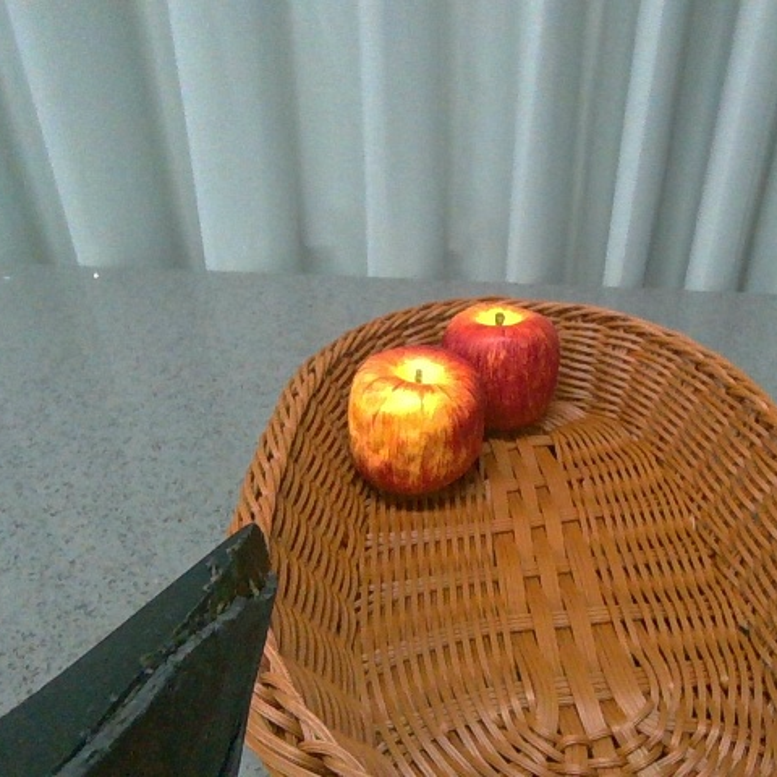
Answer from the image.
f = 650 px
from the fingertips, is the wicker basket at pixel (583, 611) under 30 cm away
yep
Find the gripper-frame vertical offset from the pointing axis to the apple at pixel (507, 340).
down by 7.5 cm
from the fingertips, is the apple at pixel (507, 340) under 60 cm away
yep
